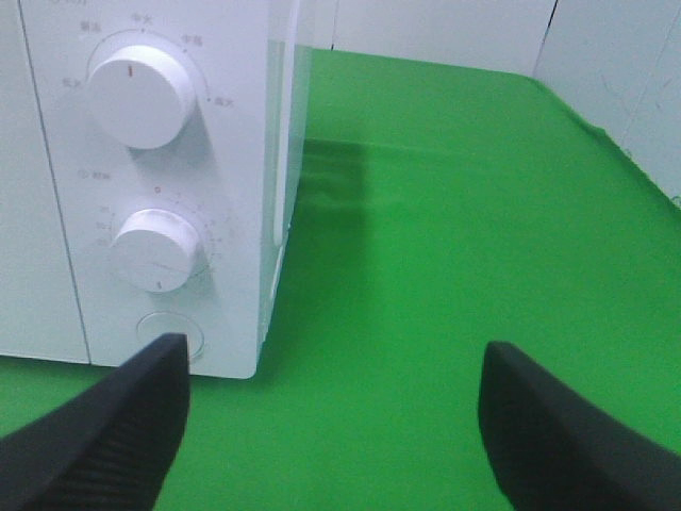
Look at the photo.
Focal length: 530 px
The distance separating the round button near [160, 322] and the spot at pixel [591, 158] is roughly 0.625m.
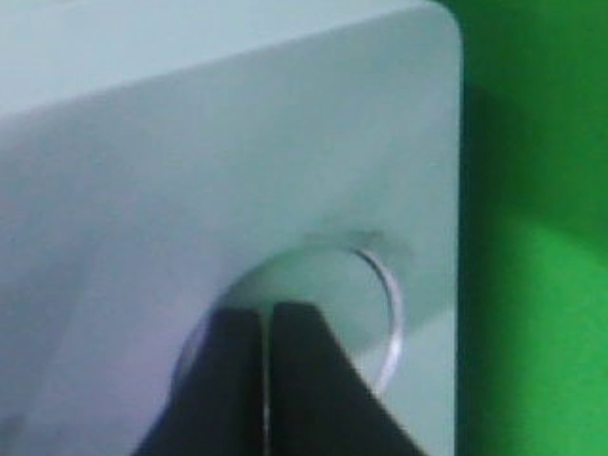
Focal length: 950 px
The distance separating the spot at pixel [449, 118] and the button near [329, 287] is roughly 0.027m.
